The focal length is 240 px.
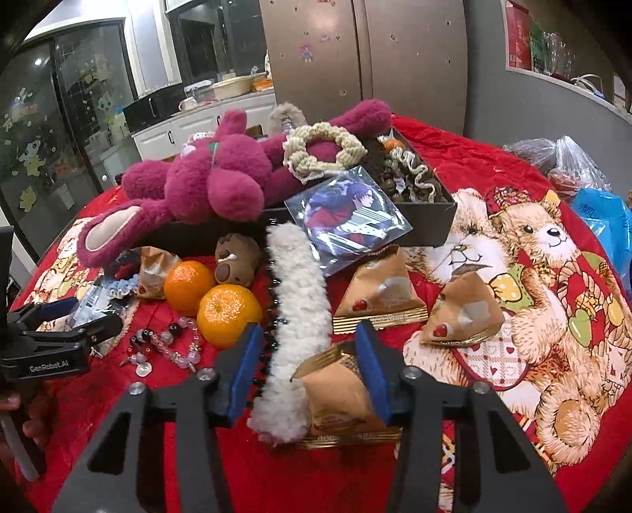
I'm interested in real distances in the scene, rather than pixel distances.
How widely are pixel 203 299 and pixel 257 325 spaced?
4.8 centimetres

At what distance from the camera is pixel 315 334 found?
0.11 meters

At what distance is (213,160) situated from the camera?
0.16m

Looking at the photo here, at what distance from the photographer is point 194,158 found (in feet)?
0.51

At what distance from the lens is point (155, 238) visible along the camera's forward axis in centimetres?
18.3

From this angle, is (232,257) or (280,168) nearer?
(232,257)

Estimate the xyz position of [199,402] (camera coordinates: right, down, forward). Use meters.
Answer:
(-0.034, 0.043, 0.060)

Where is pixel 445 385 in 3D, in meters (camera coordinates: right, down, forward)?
(0.047, 0.042, 0.067)

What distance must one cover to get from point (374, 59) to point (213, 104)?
1.09 meters

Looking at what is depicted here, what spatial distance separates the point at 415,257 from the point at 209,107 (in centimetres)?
171.4

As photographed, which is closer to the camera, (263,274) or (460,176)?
(263,274)

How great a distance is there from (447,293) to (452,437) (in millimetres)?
79

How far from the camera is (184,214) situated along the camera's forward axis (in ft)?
0.53

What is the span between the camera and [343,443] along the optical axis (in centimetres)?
9.2

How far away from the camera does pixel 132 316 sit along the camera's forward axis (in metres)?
0.16

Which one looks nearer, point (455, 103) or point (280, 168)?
point (280, 168)

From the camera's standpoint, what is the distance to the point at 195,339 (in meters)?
0.14
